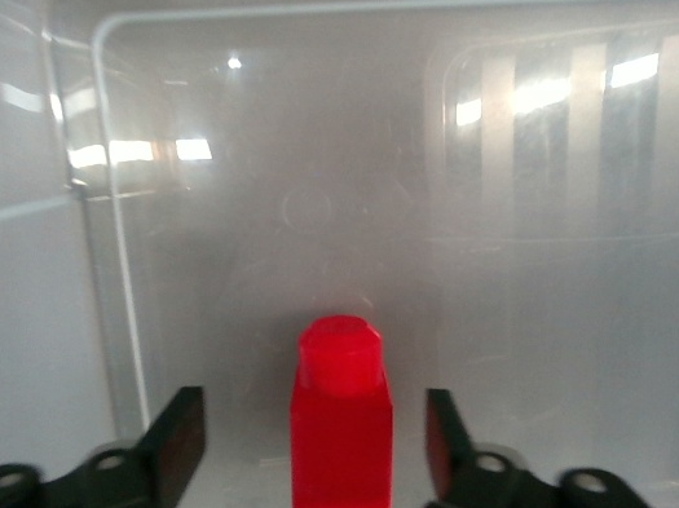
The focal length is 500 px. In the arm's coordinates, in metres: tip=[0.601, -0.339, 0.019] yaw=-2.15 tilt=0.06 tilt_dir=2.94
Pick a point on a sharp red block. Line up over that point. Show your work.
Sharp red block: pixel (340, 434)
Spot straight below the gripper: (314, 428)
Error right in the picture ≈ 0.009 m
Error up in the picture ≈ 0.006 m
Picture right, in the arm's axes = (cos(yaw), sin(yaw)) = (cos(-2.15), sin(-2.15)) = (-0.547, -0.837)
Picture up, in the arm's axes = (-sin(yaw), cos(yaw)) = (0.837, -0.547)
Move = error right · picture right + error up · picture up = 0.009 · (-0.547, -0.837) + 0.006 · (0.837, -0.547) = (0.000, -0.011) m
Goal = tip + move = (0.601, -0.339) + (0.000, -0.011) = (0.601, -0.350) m
Length of the move = √(0.000² + (-0.011)²) = 0.011 m
Already lined up (within 0.02 m)? 0.011 < 0.02, so yes
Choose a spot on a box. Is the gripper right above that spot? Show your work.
Box: pixel (110, 182)
Spot straight below the gripper: (314, 428)
Error right in the picture ≈ -0.069 m
Error up in the picture ≈ 0.082 m
Picture right, in the arm's axes = (cos(yaw), sin(yaw)) = (cos(-2.15), sin(-2.15)) = (-0.547, -0.837)
Picture up, in the arm's axes = (-sin(yaw), cos(yaw)) = (0.837, -0.547)
Move = error right · picture right + error up · picture up = -0.069 · (-0.547, -0.837) + 0.082 · (0.837, -0.547) = (0.106, 0.013) m
Goal = tip + move = (0.601, -0.339) + (0.106, 0.013) = (0.707, -0.326) m
Length of the move = √(0.106² + 0.013²) = 0.107 m
Lined up (within 0.02 m)? 0.107 ≥ 0.02, so no
